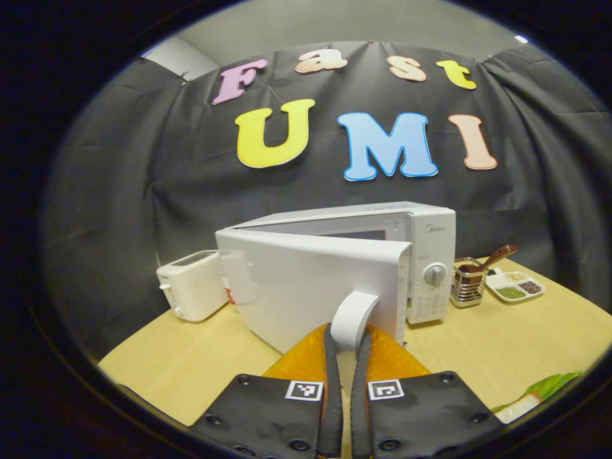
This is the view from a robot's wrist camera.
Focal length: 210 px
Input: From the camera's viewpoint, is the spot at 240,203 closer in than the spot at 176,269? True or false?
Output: False
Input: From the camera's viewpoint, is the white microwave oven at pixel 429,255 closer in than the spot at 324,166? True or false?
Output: True
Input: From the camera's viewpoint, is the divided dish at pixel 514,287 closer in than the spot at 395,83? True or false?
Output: True
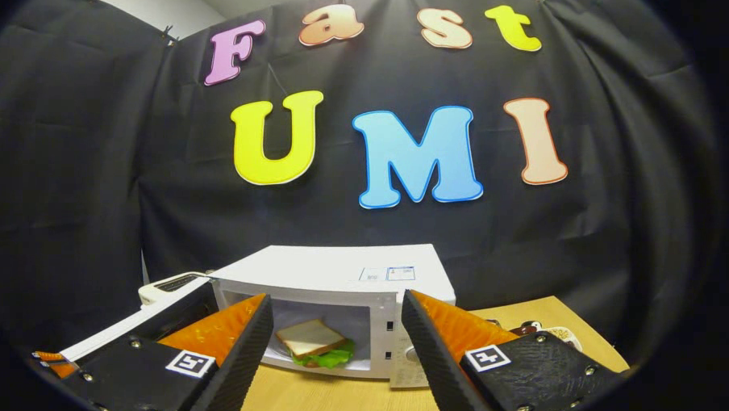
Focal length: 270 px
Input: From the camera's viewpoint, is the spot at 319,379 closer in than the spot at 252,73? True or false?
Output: True
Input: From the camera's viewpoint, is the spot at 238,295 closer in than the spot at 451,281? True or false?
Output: True
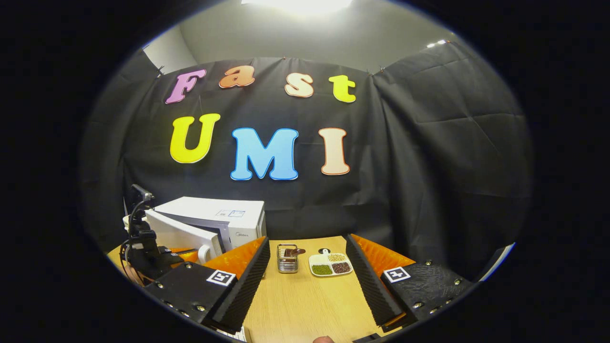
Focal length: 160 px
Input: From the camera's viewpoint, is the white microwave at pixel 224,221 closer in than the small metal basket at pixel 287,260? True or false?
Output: True
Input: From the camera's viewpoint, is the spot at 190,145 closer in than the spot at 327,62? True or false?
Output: True
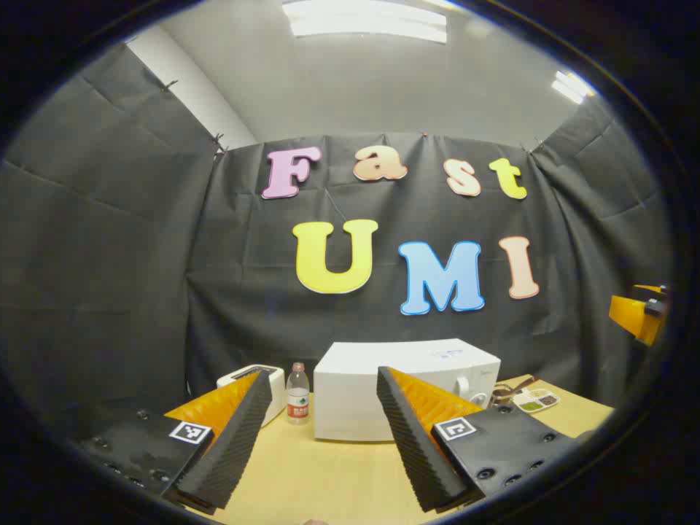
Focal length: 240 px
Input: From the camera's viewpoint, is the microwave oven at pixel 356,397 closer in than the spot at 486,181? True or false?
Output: True
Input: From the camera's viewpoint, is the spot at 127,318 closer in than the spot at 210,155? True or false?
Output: True
